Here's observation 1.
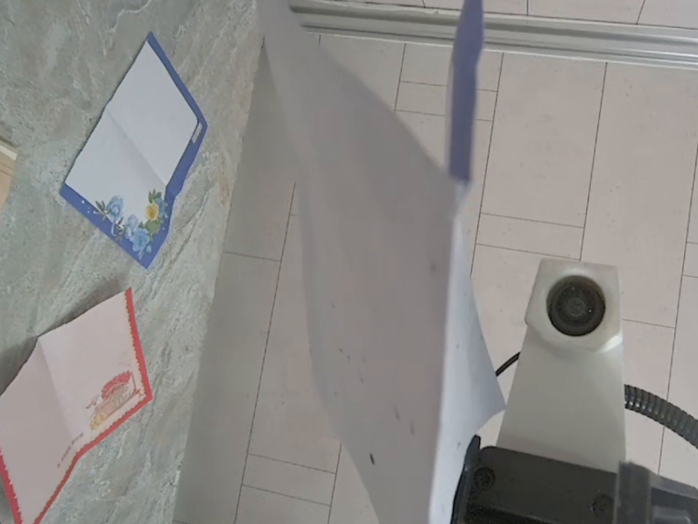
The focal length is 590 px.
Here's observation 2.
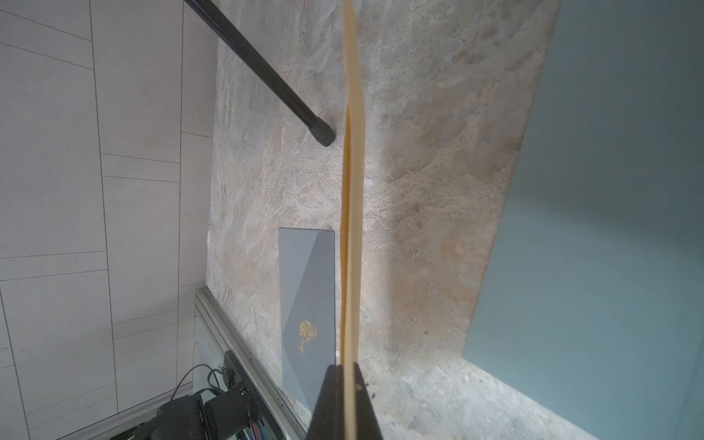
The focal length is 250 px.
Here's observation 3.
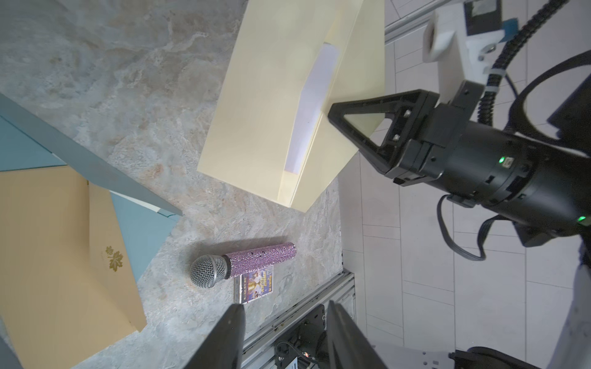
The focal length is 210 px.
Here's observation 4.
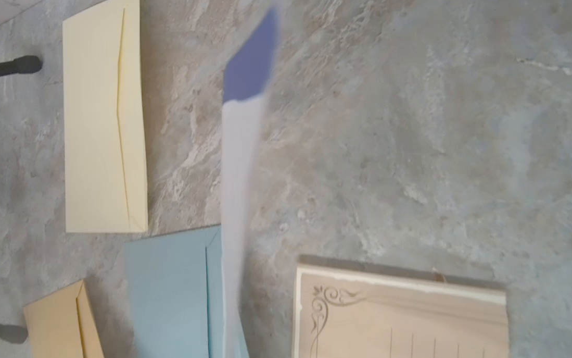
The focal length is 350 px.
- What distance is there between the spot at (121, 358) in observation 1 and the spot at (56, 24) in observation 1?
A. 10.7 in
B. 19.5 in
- A
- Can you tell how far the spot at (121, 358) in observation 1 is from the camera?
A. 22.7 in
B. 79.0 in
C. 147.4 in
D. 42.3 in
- A
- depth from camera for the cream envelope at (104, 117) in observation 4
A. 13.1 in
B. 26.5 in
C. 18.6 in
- A
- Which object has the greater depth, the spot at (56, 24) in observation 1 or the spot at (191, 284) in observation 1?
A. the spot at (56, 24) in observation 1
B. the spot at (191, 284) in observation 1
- B
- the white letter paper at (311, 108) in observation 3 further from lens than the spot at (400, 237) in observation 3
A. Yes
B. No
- B
